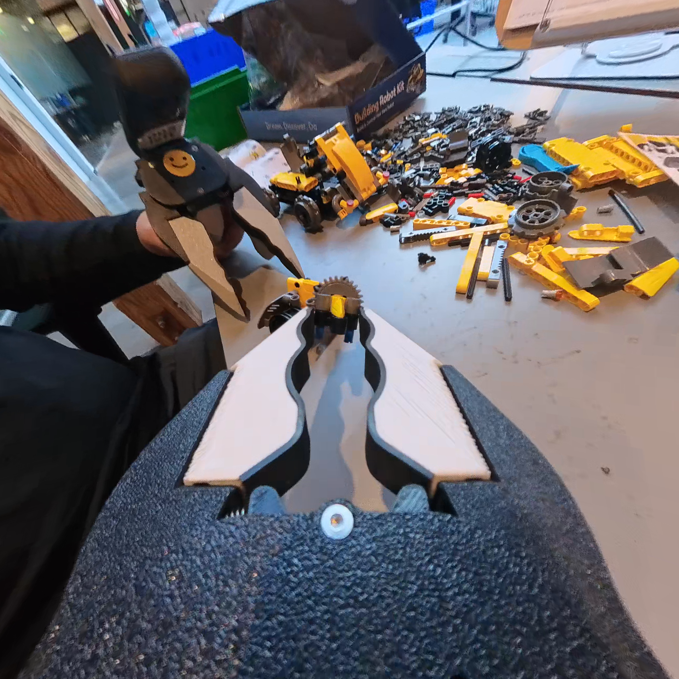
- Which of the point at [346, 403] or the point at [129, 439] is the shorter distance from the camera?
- The point at [346, 403]
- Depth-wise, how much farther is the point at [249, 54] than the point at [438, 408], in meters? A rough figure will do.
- 0.47 m
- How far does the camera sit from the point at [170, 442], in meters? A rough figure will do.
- 0.07 m
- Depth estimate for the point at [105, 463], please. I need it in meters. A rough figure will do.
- 0.24 m
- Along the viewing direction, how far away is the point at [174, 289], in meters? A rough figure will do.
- 1.25 m
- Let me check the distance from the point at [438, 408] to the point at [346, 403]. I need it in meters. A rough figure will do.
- 0.12 m
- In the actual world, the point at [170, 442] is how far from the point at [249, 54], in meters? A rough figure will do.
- 0.75 m
